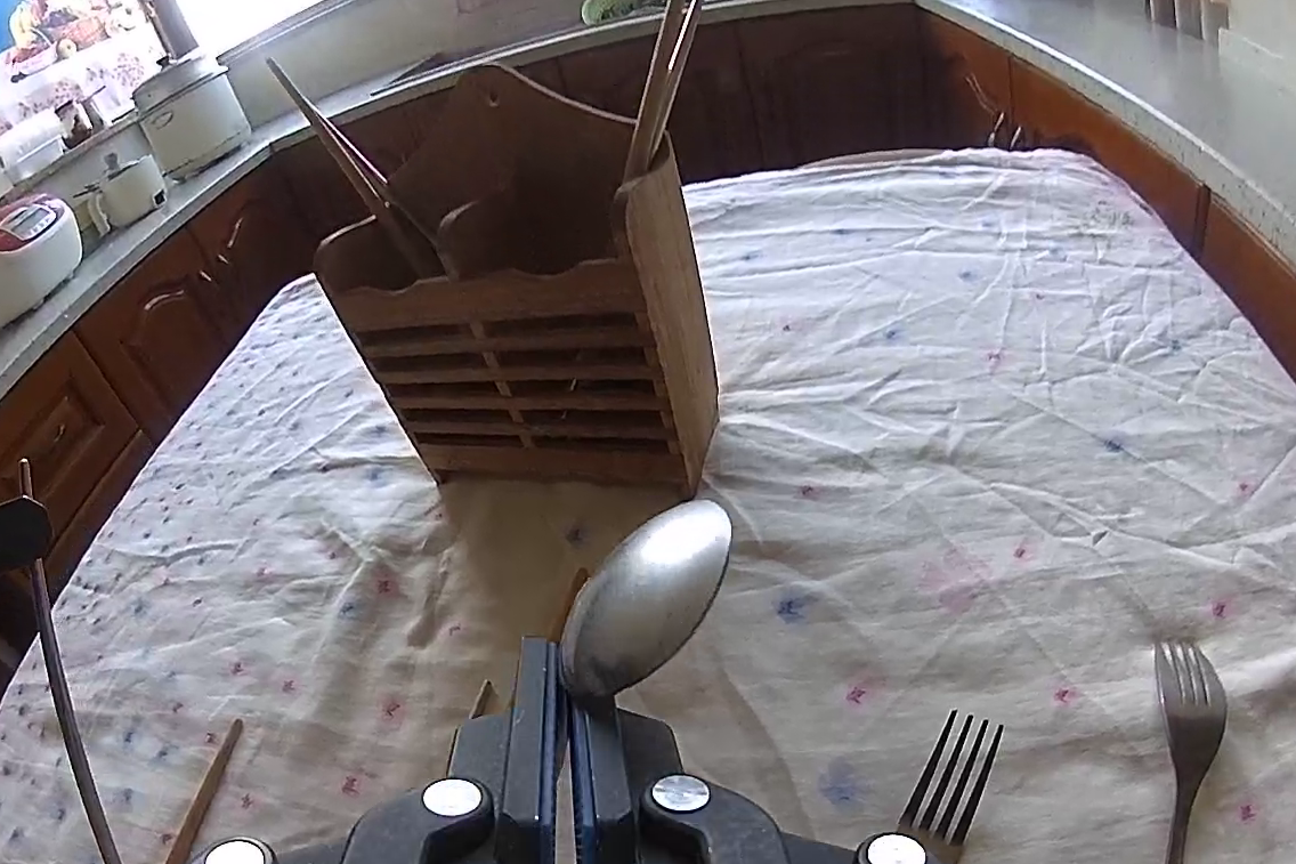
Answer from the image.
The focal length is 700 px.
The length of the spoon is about 3.7 centimeters.
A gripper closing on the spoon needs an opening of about 1.7 centimeters.
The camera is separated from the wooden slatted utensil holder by 27.8 centimeters.
